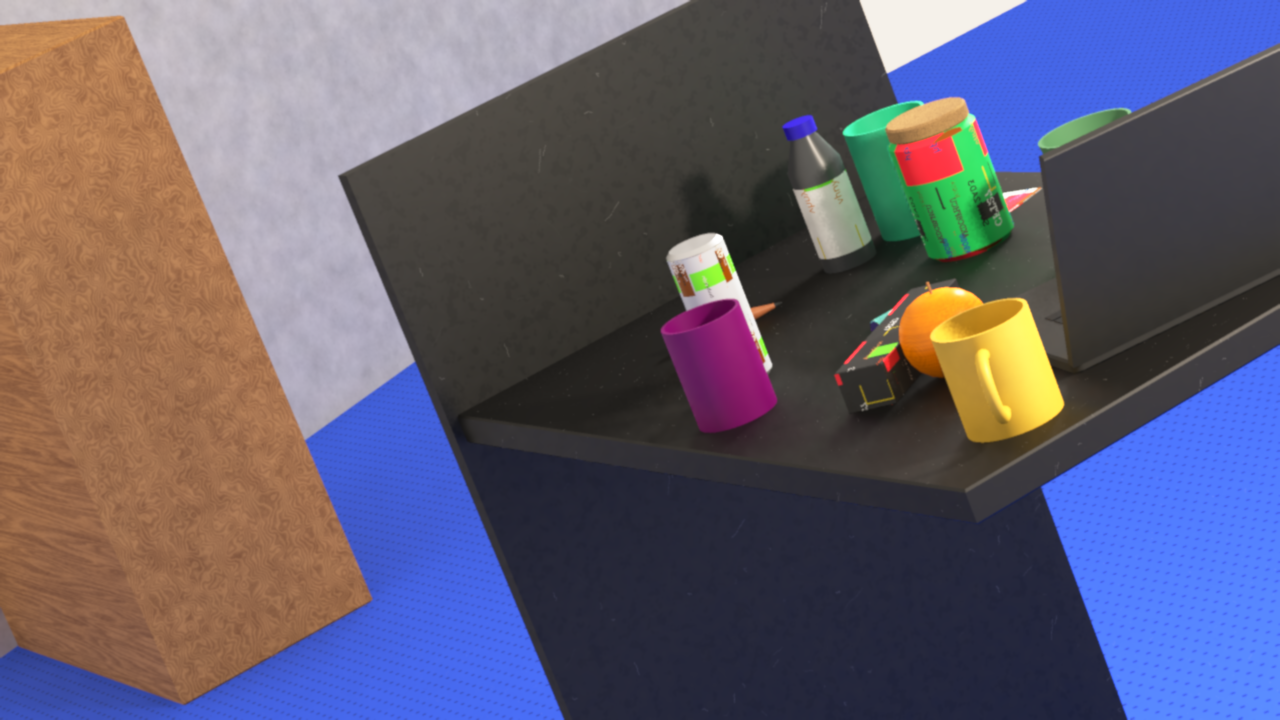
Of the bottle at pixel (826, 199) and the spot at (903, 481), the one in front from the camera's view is the spot at (903, 481).
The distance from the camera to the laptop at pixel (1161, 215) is 2.94 m.
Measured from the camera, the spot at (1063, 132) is 3.37 m away.
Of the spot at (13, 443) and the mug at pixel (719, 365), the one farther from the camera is the spot at (13, 443).
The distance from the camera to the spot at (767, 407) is 3.22 m.
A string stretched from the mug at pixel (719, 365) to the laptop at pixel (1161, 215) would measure 0.44 m.
